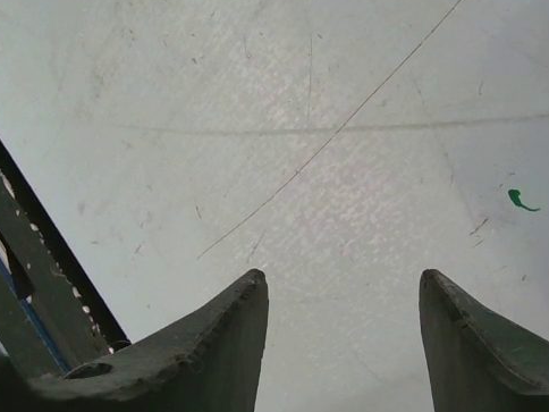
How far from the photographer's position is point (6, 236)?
0.380 m

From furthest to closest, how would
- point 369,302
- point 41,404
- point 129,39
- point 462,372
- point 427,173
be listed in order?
point 129,39, point 369,302, point 427,173, point 462,372, point 41,404

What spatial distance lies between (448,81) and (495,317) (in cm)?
10.8

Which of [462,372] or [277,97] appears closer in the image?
[462,372]

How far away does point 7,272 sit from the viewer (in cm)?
38.9

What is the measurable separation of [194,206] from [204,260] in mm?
30

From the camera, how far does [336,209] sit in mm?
217

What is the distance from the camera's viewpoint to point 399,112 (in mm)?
190

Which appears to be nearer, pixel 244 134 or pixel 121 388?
pixel 121 388

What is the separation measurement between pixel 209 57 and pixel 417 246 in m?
0.132

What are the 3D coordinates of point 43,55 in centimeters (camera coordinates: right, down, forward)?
(-13.4, -8.9, 31.0)

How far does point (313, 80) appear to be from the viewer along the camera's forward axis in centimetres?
20.9

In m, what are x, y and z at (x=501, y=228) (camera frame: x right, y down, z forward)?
(0.086, 0.009, 0.176)

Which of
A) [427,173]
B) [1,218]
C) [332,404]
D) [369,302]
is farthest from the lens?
[1,218]

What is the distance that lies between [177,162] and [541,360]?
0.220 m

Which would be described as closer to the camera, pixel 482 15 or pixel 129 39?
pixel 482 15

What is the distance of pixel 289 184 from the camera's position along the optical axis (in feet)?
0.749

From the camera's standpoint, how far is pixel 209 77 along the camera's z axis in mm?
242

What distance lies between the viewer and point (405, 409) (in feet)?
0.717

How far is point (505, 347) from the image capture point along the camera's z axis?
80 mm

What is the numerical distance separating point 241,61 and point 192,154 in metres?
0.057

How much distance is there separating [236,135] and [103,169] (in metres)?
0.103

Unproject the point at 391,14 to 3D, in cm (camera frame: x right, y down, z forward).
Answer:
(4.5, -7.3, 18.3)
